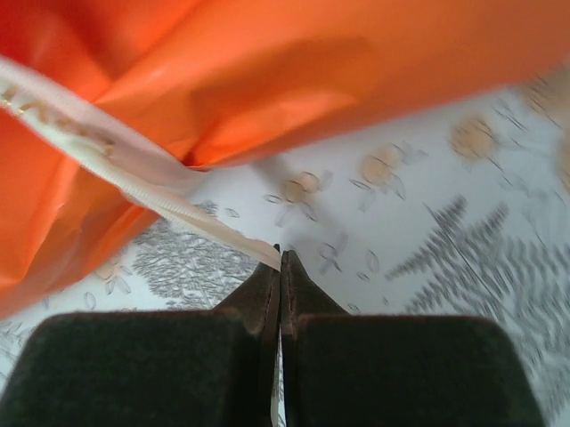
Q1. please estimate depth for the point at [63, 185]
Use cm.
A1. About 11.9 centimetres.

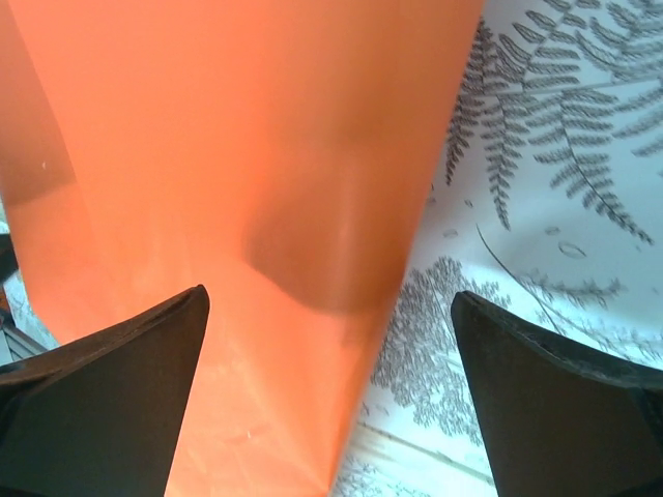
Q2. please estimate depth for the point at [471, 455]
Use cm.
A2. About 19.1 centimetres.

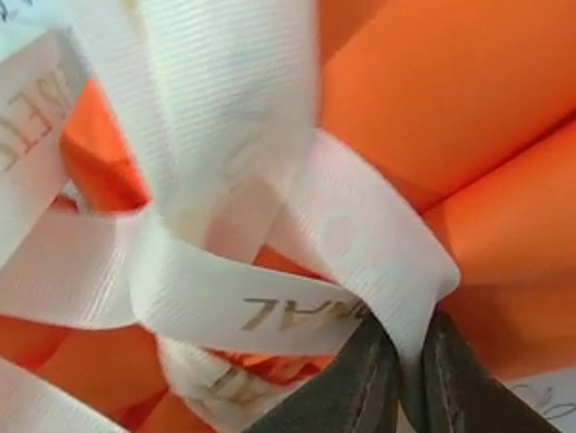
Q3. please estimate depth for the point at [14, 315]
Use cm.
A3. About 14.1 centimetres.

